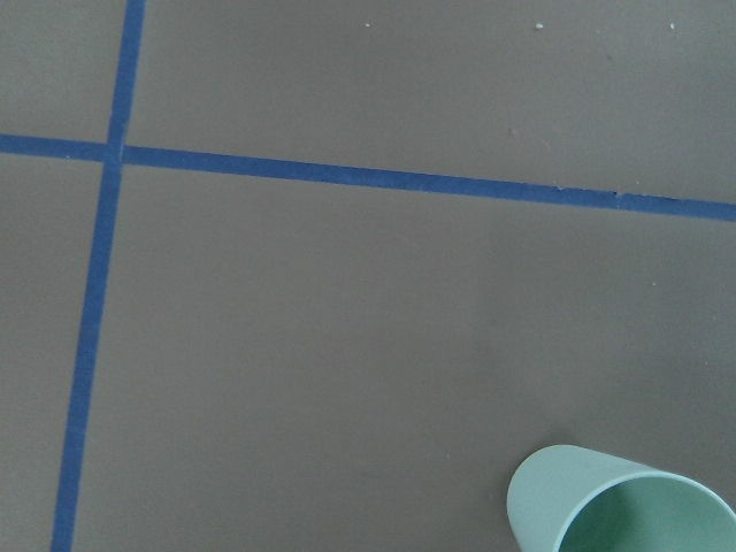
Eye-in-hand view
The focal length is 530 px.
From point [166, 271], how far is point [560, 67] (cm)? Round it.
24

I want to know how far point [59, 99] is from the camera. In cm, please. Round it.
28

What's the distance to point [239, 71] from the camera position (cm)? Round it.
28

Please tell me the depth of point [725, 92] as seen from the camera. In cm, please. Round it.
30

What's the distance between point [239, 71] and point [73, 110] (cm)? Round it.
9

camera to point [560, 67] distance pls
In cm, please. Round it.
29

Please report the distance between the lens and point [166, 271]. In cm, please. Round it.
27

Estimate how far from the lens point [504, 301] is. In cm, please. Round it.
28

